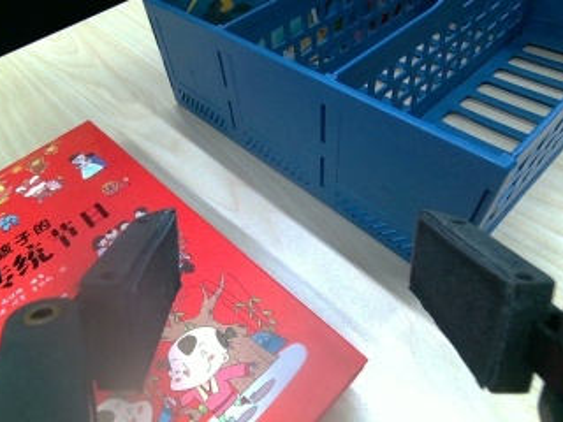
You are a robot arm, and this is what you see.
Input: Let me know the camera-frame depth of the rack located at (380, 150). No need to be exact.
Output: Its depth is about 18 cm.
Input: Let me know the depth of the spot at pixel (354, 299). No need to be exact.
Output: Its depth is about 20 cm.
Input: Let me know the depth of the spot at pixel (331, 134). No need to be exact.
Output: Its depth is about 20 cm.
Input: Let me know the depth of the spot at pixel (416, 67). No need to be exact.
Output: Its depth is about 23 cm.
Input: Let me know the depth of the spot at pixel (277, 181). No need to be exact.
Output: Its depth is about 26 cm.
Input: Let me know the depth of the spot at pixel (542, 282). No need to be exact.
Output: Its depth is about 7 cm.
